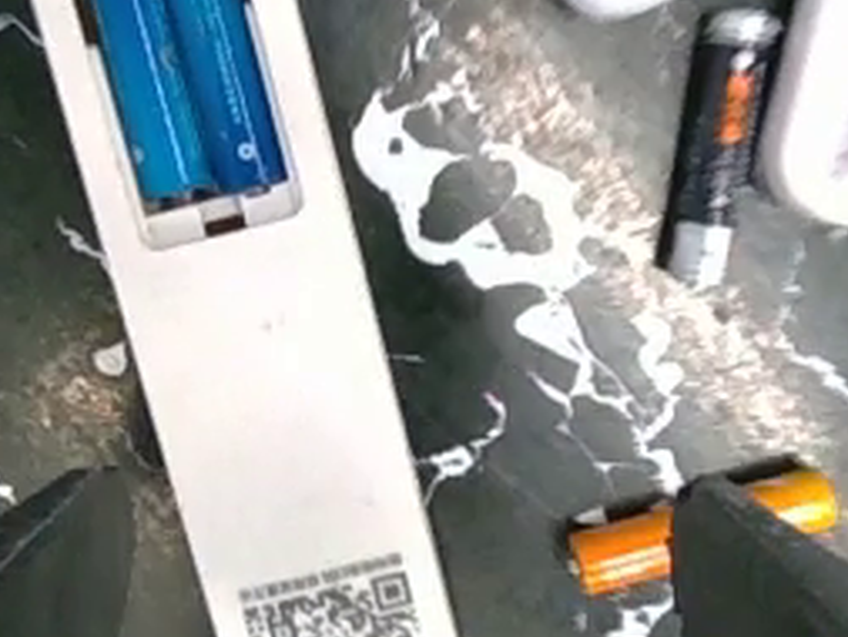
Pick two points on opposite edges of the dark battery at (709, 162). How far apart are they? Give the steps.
Real size ≈ 4.2 cm
Opposite edges: (684, 280), (743, 12)
Size in the image = √((743 − 684)² + (280 − 12)²) = 274 px
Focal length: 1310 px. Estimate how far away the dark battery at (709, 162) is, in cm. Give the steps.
Distance from the camera = focal length × real size ÷ size in the image = 1310 × 4.2 ÷ 274 = 20.1 cm
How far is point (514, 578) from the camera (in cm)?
22.0
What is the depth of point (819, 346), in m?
0.217
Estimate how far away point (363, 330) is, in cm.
19.1
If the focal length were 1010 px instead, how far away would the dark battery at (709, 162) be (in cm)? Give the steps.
Distance from the camera = focal length × real size ÷ size in the image = 1010 × 4.2 ÷ 274 = 15.5 cm
